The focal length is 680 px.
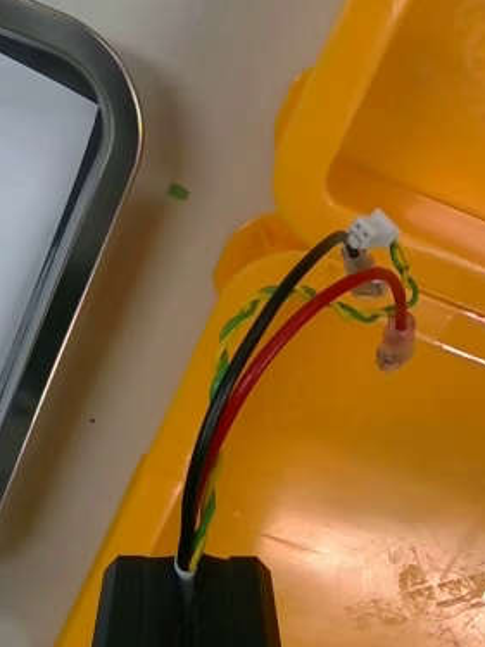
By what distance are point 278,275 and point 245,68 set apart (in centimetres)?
8.6

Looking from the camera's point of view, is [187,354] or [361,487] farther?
[361,487]

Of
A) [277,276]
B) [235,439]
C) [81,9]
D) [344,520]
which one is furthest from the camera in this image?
[344,520]

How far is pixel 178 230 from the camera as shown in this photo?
0.873ft

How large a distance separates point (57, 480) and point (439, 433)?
172 millimetres

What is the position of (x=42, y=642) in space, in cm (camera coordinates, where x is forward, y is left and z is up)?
(35.9, 10.3, -16.2)

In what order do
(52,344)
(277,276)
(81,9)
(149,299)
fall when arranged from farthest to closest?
(149,299)
(52,344)
(81,9)
(277,276)

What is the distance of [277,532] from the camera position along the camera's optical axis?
331 mm

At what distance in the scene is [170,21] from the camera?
232mm

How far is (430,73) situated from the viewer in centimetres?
24.5

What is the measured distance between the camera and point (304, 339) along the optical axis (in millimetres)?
289

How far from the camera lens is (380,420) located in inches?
12.12

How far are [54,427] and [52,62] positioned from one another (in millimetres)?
159

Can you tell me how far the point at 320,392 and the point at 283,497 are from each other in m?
0.057

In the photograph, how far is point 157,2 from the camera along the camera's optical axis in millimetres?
228

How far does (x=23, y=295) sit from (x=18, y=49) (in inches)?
3.80

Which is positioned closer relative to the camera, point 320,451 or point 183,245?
point 183,245

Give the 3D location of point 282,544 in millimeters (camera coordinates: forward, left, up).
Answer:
(335, -18, -103)

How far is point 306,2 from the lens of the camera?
232 mm

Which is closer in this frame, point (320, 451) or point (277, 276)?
point (277, 276)

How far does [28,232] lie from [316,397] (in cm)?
13.9

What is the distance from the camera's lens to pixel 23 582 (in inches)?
13.40

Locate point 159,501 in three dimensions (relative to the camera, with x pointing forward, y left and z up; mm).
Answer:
(238, 29, -60)
